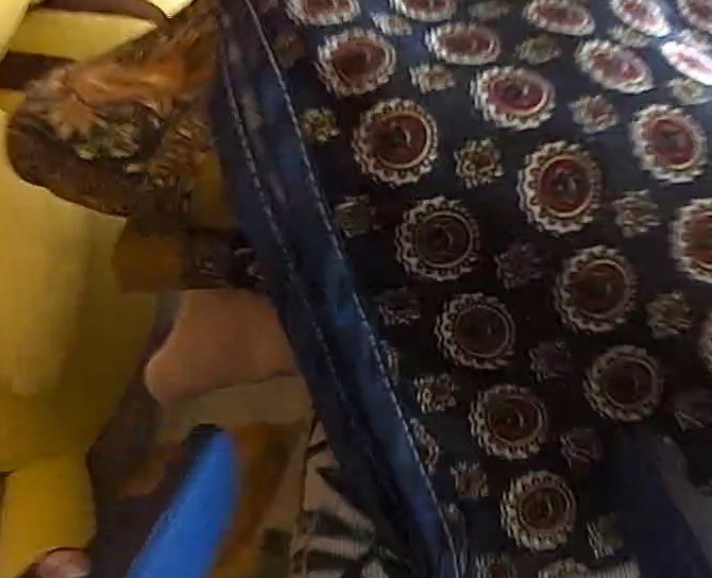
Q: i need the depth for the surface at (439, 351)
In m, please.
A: 0.113 metres.
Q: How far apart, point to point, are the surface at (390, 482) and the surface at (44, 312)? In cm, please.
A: 22.8 centimetres.
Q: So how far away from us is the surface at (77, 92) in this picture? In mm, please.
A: 143 millimetres.
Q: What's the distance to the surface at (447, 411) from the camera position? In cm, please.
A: 11.2 centimetres.
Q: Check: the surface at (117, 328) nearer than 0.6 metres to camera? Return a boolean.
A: True
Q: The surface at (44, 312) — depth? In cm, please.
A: 28.0 centimetres.
